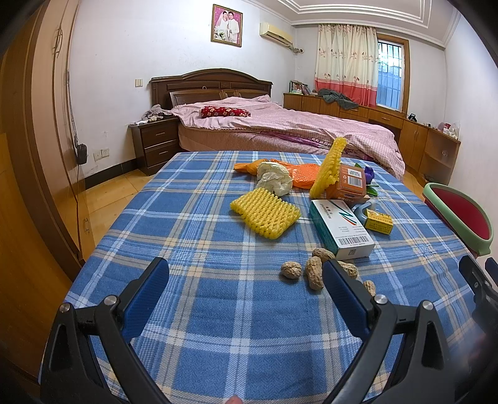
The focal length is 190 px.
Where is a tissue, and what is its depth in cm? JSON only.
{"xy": [274, 177], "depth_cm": 26.8}
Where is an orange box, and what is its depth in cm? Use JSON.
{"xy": [350, 188], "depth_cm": 21.6}
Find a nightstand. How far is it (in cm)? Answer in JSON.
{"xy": [156, 142], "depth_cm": 158.5}
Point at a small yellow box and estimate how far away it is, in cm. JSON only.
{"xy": [377, 222], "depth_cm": 20.3}
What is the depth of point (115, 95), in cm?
132.3
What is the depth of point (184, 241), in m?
0.196
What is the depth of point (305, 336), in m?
0.110
